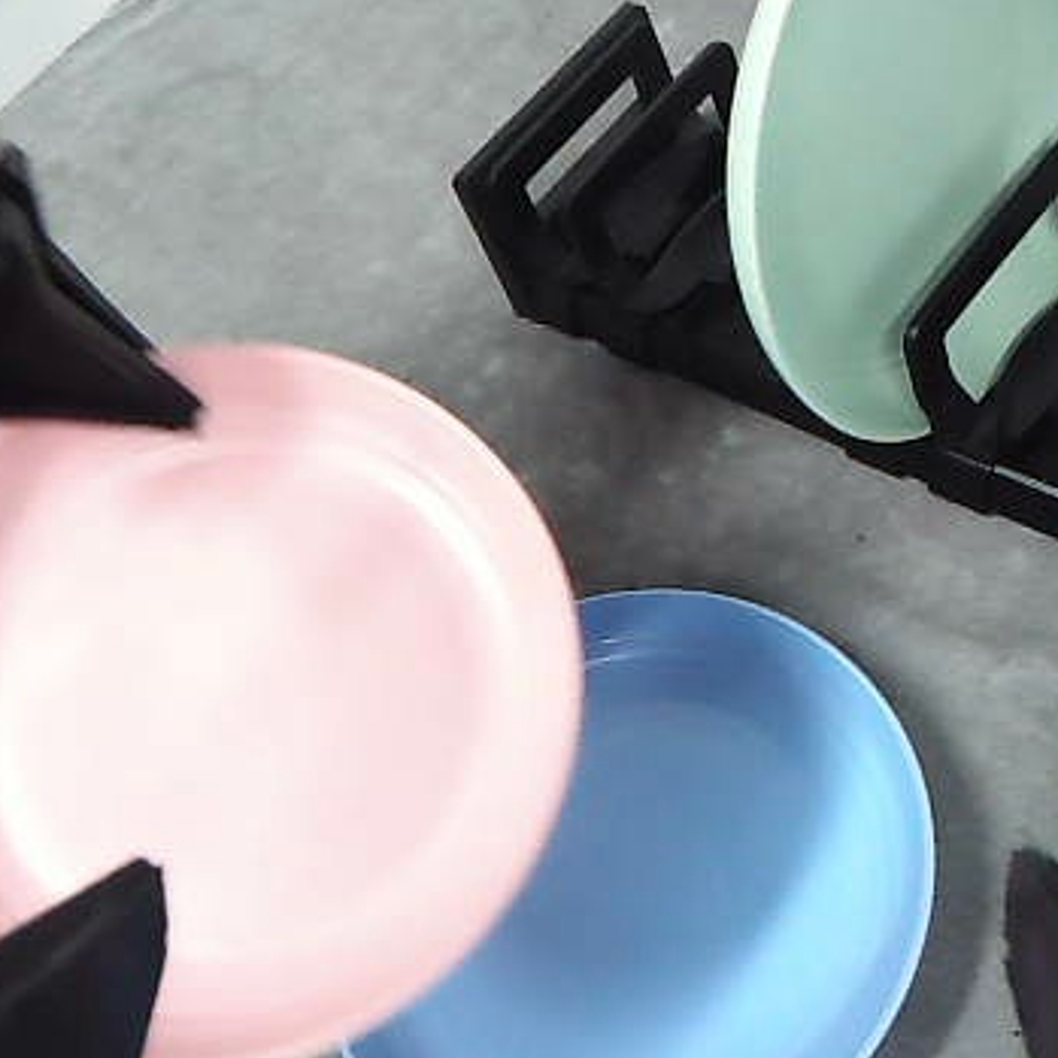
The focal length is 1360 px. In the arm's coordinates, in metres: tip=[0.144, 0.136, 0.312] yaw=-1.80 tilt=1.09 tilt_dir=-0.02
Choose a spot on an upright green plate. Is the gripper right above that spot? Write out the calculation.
Upright green plate: pixel (926, 122)
Where the gripper would land: below the picture
Offset right in the picture ≈ 0.053 m
Offset up in the picture ≈ 0.347 m
Picture right, in the arm's axes = (cos(yaw), sin(yaw)) = (cos(-1.80), sin(-1.80)) = (-0.227, -0.974)
Picture up, in the arm's axes = (-sin(yaw), cos(yaw)) = (0.974, -0.227)
Move = offset right × picture right + offset up × picture up = 0.053 × (-0.227, -0.974) + 0.347 × (0.974, -0.227) = (0.326, -0.130) m
Goal = tip + move = (0.144, 0.136) + (0.326, -0.130) = (0.470, 0.006) m
Distance to move = √(0.326² + (-0.130)²) = 0.351 m
Lined up (within 0.02 m)? 0.351 ≥ 0.02, so no
